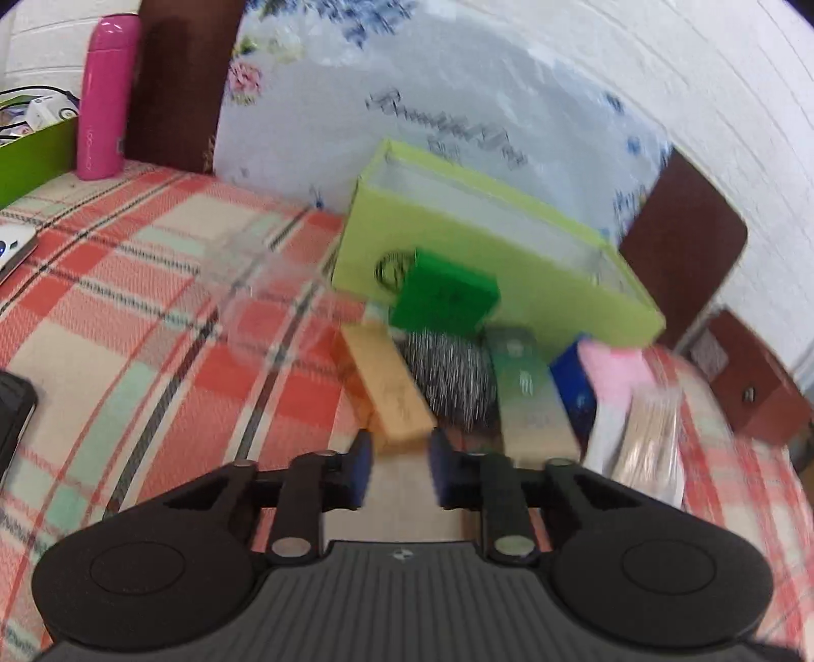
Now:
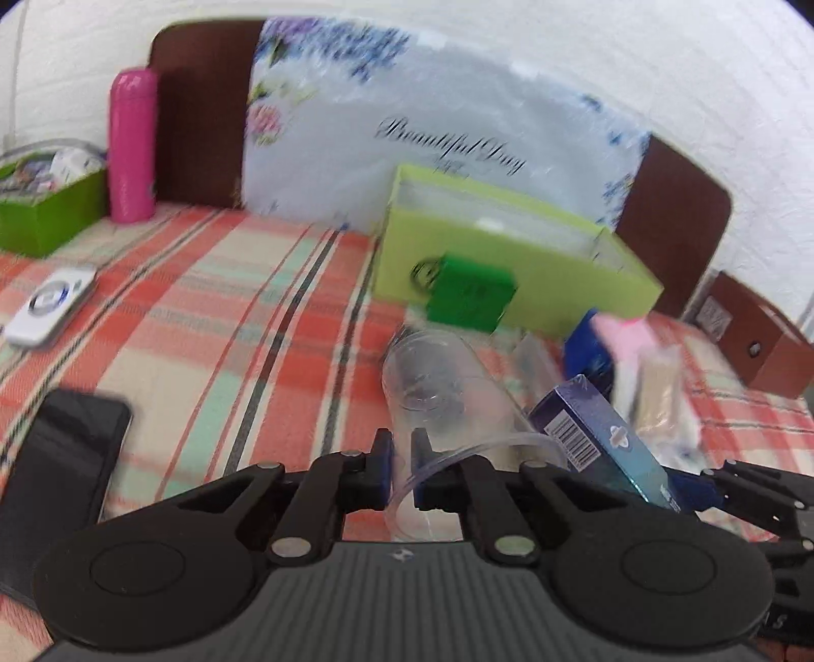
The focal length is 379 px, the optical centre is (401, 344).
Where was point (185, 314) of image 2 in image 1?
[114, 288]
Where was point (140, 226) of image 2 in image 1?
[100, 184]
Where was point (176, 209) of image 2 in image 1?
[142, 168]
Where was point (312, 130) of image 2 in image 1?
[295, 94]
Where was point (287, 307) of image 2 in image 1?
[226, 291]
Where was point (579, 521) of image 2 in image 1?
on the gripper
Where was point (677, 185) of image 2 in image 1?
[693, 208]
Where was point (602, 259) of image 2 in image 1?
[601, 278]
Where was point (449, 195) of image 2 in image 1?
[439, 182]
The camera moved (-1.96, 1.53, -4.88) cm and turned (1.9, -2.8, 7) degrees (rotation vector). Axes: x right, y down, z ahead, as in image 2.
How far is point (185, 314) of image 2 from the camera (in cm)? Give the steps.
In image 1: (114, 288)
Lens distortion: too large to triangulate
Depth ≈ 26.1 cm
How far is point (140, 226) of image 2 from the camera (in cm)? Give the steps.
In image 1: (100, 184)
Lens distortion: too large to triangulate
Depth ≈ 35.4 cm
